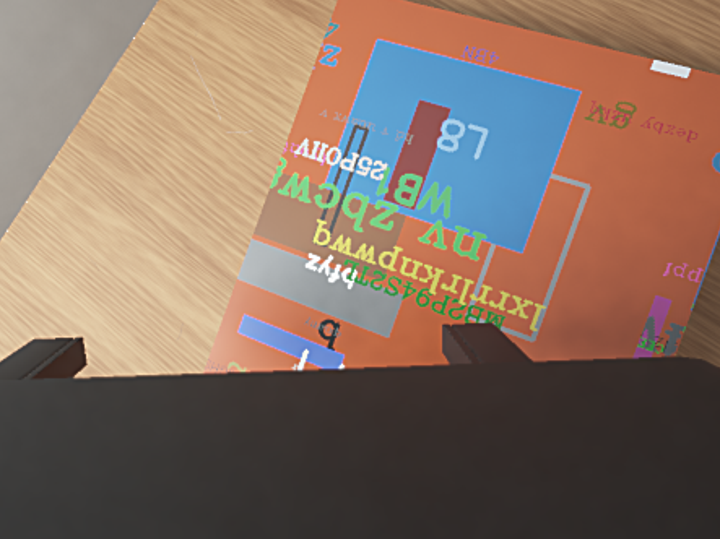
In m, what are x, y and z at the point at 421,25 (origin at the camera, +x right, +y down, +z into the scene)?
(0.023, -0.093, 0.166)

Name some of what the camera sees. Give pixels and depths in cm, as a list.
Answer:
- book [485, 197]: 16.3 cm

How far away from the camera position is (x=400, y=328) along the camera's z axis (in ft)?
0.543

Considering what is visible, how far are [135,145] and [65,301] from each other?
3.24 inches

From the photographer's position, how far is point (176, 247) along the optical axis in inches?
7.70

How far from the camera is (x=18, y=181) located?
557 millimetres

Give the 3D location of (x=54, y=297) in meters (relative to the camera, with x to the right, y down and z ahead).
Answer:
(-0.148, 0.014, 0.200)

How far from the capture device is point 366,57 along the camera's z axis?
16.7 centimetres

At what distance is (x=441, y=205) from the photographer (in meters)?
0.165

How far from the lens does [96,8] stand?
0.503 meters

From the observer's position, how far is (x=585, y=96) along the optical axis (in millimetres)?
161

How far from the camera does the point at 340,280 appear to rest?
0.167m
